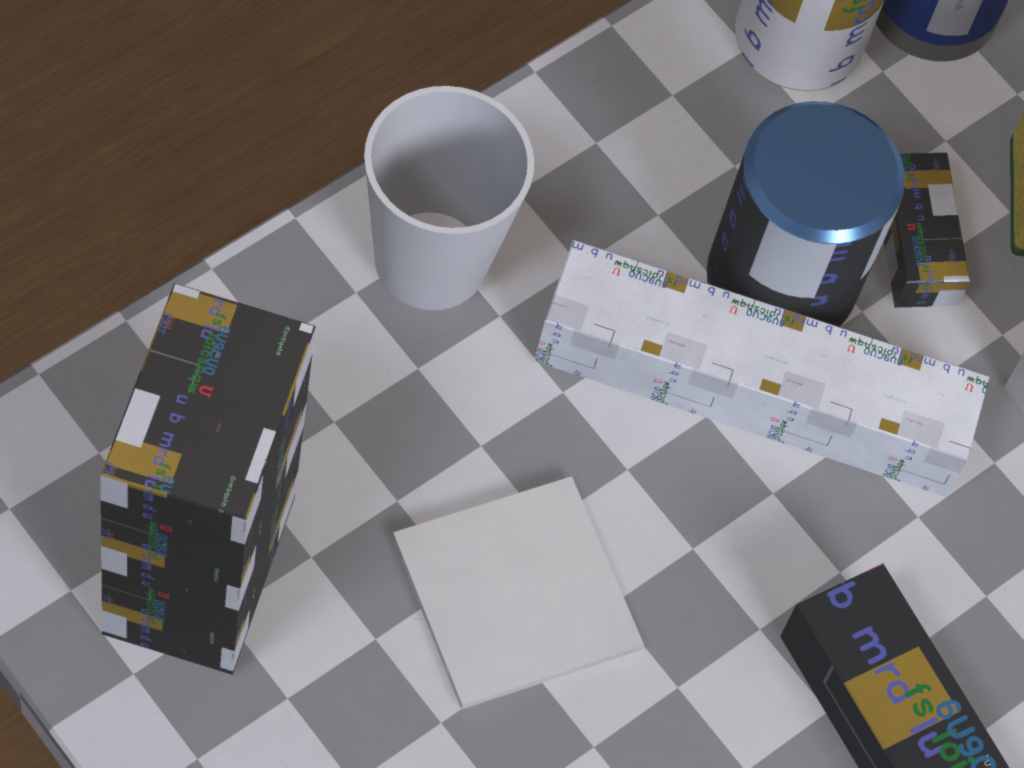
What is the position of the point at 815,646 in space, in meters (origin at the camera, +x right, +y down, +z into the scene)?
(0.135, 0.117, 1.411)

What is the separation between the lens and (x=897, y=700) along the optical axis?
4.580 feet

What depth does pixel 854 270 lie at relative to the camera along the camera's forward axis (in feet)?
4.769

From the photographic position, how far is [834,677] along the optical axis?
140.5 centimetres

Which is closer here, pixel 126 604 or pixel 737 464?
pixel 126 604

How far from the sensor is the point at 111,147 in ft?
8.128

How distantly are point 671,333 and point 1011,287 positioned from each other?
189 mm

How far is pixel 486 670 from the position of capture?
1.418m

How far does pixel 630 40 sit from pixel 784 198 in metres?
0.193

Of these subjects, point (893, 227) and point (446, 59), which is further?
point (446, 59)

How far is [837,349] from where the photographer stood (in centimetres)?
146.8

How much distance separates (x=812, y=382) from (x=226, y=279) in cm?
28.0

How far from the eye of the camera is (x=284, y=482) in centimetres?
137.3

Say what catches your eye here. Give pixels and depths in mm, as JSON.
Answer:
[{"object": "can", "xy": [808, 210], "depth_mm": 1420}]

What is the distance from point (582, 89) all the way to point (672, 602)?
274mm

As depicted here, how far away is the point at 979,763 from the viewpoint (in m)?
1.387

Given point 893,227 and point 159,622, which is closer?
point 159,622

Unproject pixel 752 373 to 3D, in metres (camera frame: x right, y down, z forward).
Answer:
(0.110, -0.005, 1.457)
